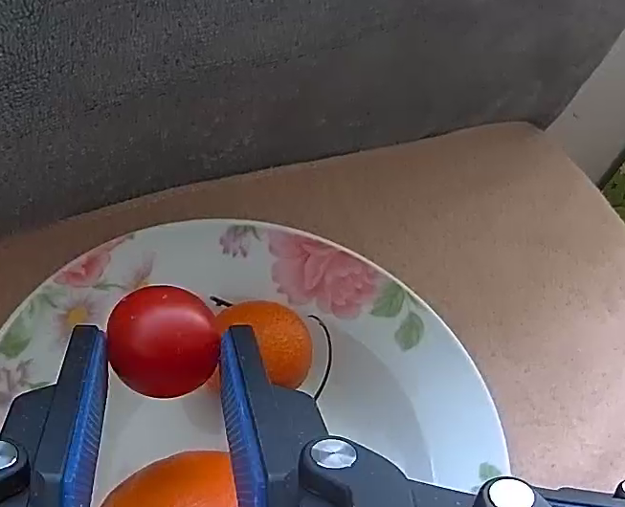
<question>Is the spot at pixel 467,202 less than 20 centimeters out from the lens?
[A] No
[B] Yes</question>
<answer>[A]</answer>
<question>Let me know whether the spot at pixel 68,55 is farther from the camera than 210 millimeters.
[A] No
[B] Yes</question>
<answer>[A]</answer>
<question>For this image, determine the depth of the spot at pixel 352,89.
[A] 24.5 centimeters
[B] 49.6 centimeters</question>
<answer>[A]</answer>
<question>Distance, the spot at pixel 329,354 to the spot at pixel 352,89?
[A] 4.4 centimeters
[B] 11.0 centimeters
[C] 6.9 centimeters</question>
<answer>[B]</answer>
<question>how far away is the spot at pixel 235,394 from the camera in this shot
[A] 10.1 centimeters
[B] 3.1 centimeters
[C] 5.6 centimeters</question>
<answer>[A]</answer>
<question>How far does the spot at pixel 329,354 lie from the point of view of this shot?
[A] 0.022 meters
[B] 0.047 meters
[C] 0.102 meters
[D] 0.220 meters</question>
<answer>[D]</answer>
